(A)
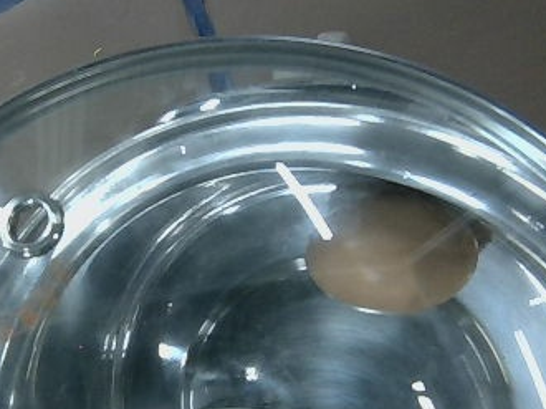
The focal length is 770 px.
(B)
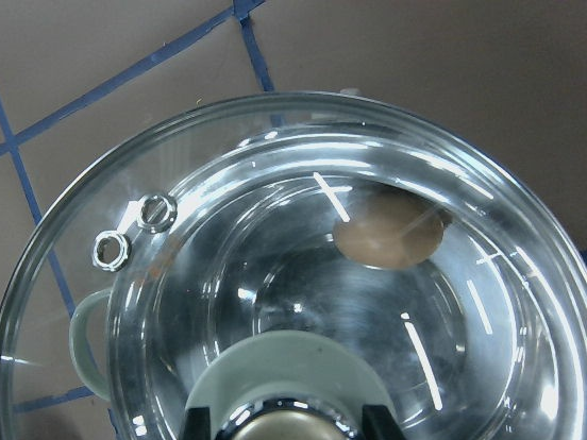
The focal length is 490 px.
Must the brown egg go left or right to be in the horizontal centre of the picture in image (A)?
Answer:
left
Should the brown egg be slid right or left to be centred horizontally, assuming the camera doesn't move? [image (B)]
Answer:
left
